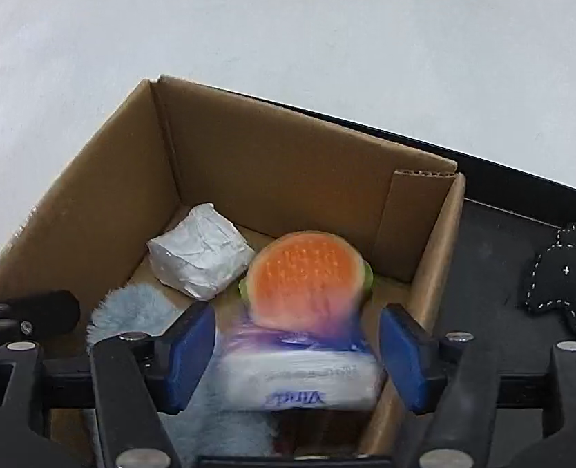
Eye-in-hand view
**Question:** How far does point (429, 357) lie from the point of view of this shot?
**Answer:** 9.4 cm

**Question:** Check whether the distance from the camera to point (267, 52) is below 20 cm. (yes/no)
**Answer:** No

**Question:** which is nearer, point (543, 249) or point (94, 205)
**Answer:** Point (94, 205)

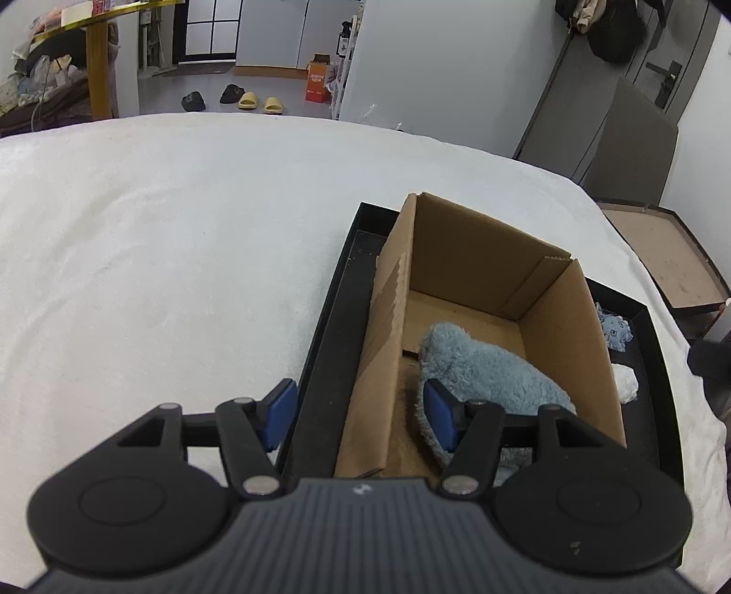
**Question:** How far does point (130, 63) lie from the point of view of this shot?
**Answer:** 100.4 cm

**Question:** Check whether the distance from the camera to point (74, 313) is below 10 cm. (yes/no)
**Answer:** No

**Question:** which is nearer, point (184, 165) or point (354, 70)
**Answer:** Point (184, 165)

